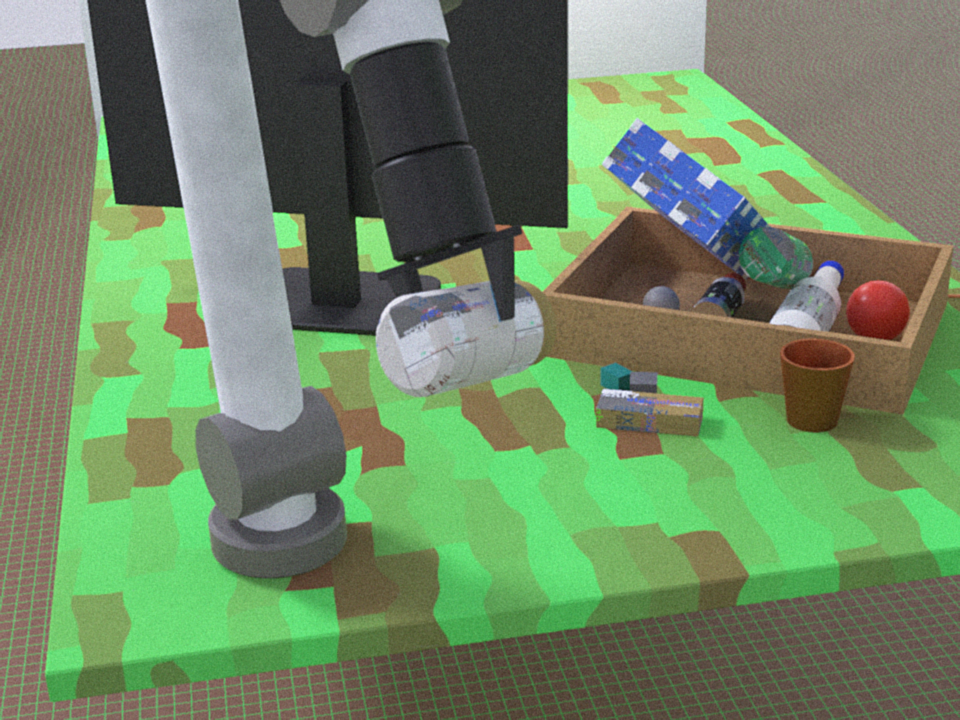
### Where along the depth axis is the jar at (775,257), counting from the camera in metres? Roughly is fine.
1.6 m

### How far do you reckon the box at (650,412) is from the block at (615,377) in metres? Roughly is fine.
0.1 m

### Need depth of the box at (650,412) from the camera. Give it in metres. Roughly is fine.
1.5 m

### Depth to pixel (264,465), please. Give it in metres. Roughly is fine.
1.3 m

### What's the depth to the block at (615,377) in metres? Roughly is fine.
1.6 m

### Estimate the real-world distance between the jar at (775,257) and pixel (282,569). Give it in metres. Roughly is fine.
0.7 m

